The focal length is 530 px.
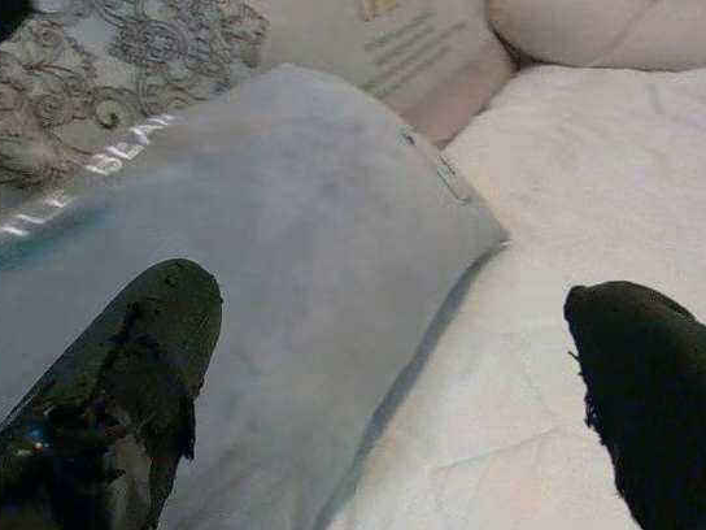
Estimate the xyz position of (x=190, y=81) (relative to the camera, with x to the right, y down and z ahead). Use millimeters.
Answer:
(-130, -147, 417)

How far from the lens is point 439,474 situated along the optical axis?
30.2 centimetres

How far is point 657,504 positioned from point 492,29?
3.454 feet

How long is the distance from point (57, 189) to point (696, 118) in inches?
31.03

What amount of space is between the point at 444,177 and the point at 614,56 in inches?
28.56

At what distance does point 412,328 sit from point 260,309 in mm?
113

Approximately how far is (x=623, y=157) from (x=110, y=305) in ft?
2.25

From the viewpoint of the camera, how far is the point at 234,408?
0.24 m

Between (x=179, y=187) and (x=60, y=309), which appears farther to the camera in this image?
(x=179, y=187)

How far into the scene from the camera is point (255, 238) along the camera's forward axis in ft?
0.92

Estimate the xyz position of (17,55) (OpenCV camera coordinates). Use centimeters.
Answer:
(-20.1, -12.6, 31.1)

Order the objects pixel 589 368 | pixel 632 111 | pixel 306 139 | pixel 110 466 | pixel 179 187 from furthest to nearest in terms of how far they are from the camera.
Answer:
pixel 632 111 > pixel 306 139 > pixel 179 187 > pixel 589 368 > pixel 110 466

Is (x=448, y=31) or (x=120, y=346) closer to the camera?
(x=120, y=346)

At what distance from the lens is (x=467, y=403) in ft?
1.12

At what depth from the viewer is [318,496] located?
0.886 feet

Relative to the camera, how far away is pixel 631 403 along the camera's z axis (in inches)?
3.19

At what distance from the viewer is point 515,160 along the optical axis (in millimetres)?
665

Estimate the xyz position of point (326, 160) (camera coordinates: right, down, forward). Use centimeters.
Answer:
(-1.7, -6.6, 33.0)

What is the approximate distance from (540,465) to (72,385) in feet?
0.95

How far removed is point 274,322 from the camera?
0.867ft

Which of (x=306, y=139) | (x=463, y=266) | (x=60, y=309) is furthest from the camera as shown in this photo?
(x=463, y=266)

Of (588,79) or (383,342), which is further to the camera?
(588,79)

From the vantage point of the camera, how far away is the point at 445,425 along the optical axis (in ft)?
1.08
